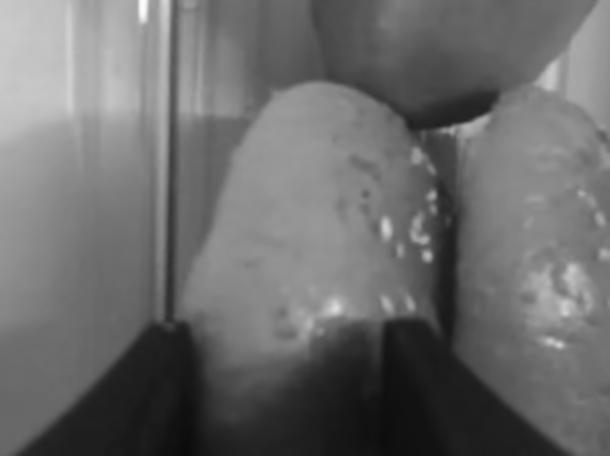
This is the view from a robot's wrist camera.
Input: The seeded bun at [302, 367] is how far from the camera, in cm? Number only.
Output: 11.5
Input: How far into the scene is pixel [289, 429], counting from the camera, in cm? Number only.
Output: 11.5
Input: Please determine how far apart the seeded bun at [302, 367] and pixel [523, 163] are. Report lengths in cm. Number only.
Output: 5.7
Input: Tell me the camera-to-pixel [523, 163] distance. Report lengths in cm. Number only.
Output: 14.8
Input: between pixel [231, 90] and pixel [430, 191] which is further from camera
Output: pixel [231, 90]
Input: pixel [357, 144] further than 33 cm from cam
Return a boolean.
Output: false
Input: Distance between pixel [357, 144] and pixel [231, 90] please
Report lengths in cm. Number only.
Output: 5.1
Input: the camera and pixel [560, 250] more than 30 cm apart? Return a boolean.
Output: false
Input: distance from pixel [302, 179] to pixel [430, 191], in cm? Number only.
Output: 2.8
